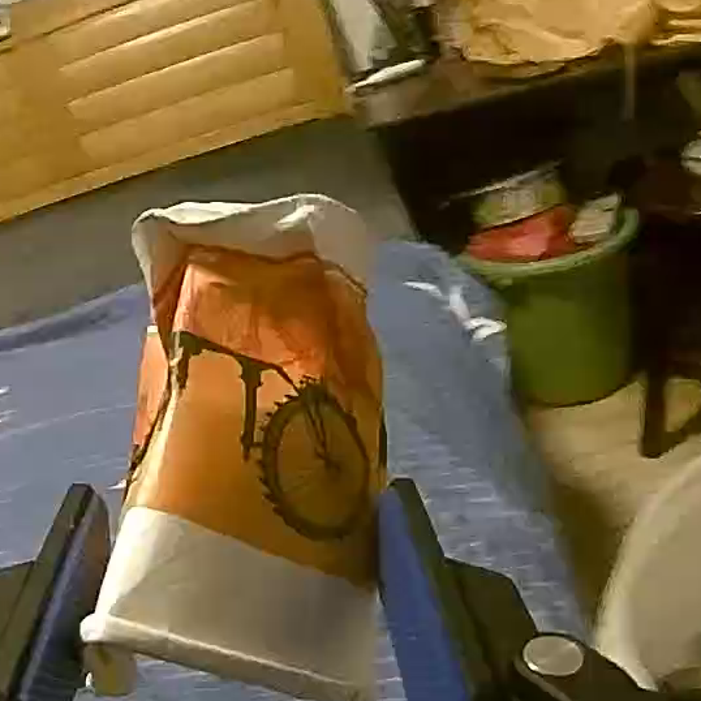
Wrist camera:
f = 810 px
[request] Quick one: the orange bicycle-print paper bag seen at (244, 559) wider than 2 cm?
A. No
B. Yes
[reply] B
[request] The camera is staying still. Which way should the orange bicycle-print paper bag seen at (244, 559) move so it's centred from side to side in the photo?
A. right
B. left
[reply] A
